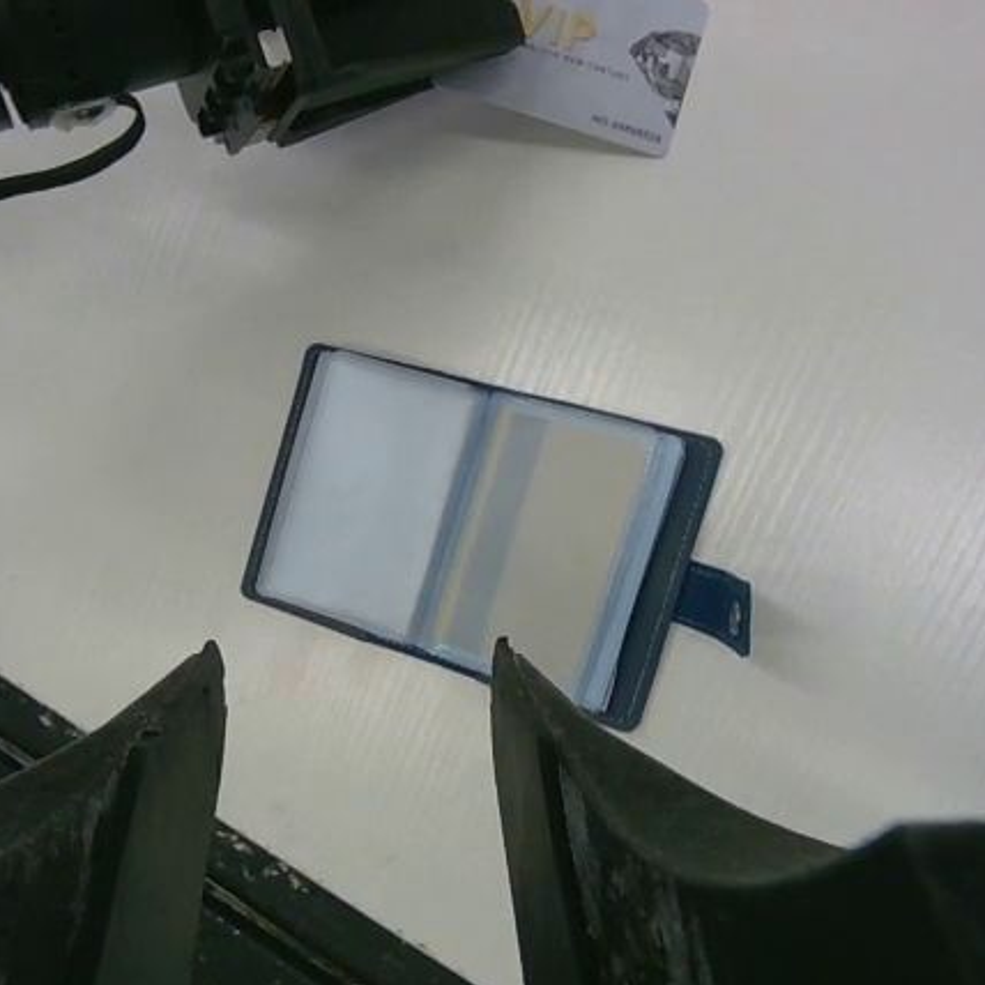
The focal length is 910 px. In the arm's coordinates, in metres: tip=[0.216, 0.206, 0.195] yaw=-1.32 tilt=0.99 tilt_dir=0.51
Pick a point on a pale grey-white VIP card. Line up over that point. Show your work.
Pale grey-white VIP card: at (604, 67)
Going straight down, the gripper lands at: (561, 646)
Offset right in the image ≈ 0.022 m
Offset up in the image ≈ 0.205 m
Image right, in the arm's axes = (cos(yaw), sin(yaw)) = (cos(-1.32), sin(-1.32)) = (0.248, -0.969)
Image up, in the arm's axes = (-sin(yaw), cos(yaw)) = (0.969, 0.248)
Move = offset right * image right + offset up * image up = 0.022 * (0.248, -0.969) + 0.205 * (0.969, 0.248) = (0.204, 0.030) m
New position = tip + move = (0.216, 0.206) + (0.204, 0.030) = (0.420, 0.236) m
Distance to move = sqrt(0.204^2 + 0.030^2) = 0.206 m
Lined up before moving (within 0.02 m)? 0.206 >= 0.02, so no
